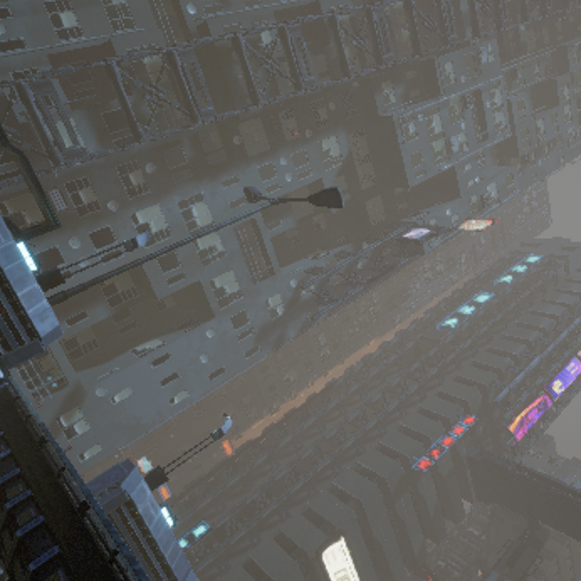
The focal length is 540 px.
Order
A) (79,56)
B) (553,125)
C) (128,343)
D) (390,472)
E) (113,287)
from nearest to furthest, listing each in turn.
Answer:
(79,56), (113,287), (128,343), (390,472), (553,125)

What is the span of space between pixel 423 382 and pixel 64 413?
3336 cm

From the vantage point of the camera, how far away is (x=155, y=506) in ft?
76.7

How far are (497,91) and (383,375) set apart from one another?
31687 mm

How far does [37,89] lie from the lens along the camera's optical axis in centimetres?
2849

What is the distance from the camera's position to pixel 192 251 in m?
36.8

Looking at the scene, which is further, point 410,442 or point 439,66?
point 410,442

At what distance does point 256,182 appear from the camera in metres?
38.6

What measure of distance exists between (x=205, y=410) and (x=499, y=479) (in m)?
35.2

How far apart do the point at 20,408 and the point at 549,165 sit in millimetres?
59243

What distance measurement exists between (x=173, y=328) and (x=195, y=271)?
4.81 m

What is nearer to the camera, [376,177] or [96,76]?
[96,76]

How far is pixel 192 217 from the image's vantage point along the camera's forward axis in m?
36.7

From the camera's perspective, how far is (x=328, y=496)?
47.4m

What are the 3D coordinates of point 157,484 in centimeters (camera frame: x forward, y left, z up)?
(2525, 570, -857)

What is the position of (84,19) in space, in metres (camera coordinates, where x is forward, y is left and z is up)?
(31.43, 11.10, 15.04)

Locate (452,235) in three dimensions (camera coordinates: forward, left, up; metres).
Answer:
(46.62, -14.71, 4.93)

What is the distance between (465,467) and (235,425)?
29.8m

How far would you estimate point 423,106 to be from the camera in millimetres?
41805

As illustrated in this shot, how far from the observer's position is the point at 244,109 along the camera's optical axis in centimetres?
3442

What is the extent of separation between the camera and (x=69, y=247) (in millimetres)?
32869

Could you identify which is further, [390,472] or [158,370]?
[390,472]

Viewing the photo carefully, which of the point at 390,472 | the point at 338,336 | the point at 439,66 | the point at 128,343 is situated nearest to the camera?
the point at 128,343
